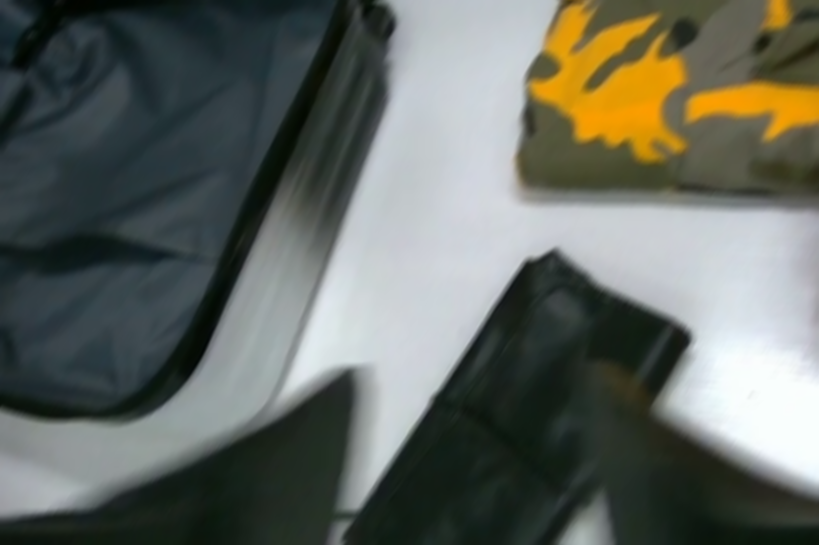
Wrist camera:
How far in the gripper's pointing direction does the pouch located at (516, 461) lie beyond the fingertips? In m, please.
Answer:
Looks like 0.090 metres.
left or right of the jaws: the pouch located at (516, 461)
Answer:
Confirmed: right.
